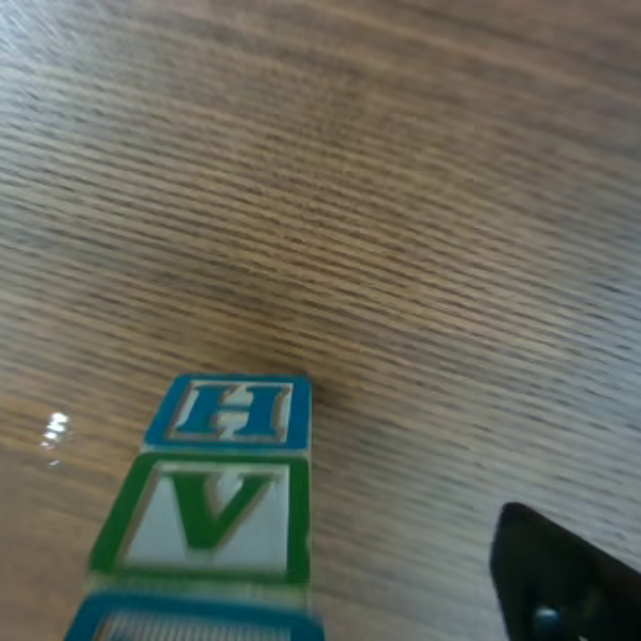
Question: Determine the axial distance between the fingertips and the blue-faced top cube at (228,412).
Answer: About 22 mm.

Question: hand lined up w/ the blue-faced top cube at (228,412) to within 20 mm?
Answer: yes

